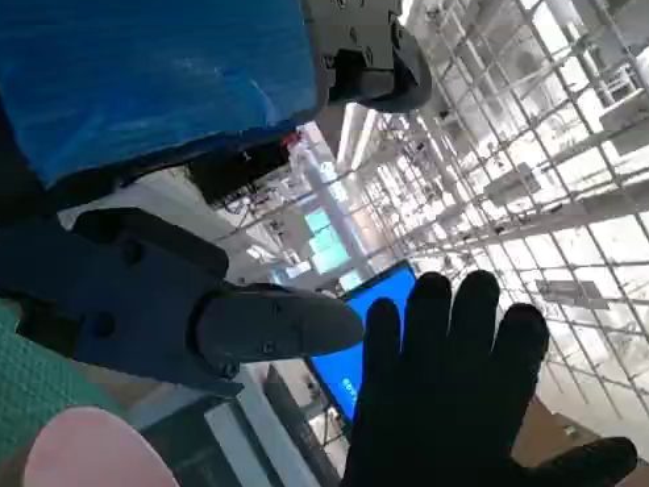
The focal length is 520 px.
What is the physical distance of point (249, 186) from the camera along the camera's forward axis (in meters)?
1.910

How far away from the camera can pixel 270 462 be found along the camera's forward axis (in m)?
1.115

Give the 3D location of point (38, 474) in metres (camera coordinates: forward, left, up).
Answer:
(0.314, 0.177, -0.143)

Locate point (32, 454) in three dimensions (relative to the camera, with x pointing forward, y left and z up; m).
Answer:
(0.254, 0.146, -0.106)

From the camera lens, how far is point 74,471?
13.23 inches

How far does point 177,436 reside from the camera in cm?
134.7

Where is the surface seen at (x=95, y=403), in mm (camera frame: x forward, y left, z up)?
(553, 248, -173)

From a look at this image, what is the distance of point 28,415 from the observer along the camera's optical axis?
436 mm

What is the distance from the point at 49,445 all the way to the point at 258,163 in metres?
1.630

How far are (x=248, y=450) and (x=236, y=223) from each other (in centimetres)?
149.3

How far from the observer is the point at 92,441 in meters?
0.339

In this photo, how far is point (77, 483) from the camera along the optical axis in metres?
0.340

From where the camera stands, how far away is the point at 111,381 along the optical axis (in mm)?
2015

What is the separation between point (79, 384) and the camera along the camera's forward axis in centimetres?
54.2

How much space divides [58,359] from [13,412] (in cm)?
11.1

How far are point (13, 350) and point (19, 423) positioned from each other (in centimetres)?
7.5
